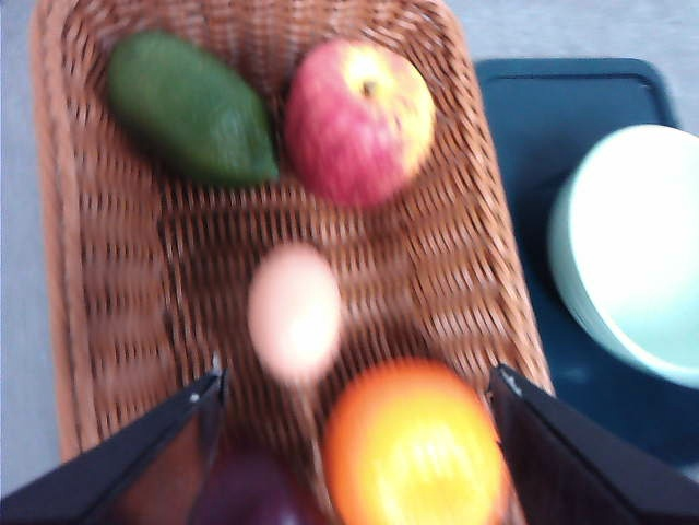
Camera distance of the pale brown egg at [293, 312]? Use a full sentence.
Answer:
The camera is separated from the pale brown egg at [293, 312] by 0.216 meters.
Camera distance of the dark purple fruit at [246, 493]? Use a full sentence.
Answer:
The camera is separated from the dark purple fruit at [246, 493] by 0.181 meters.
Camera distance of the green fruit at [191, 109]? Use a full sentence.
Answer:
The camera is separated from the green fruit at [191, 109] by 0.212 meters.
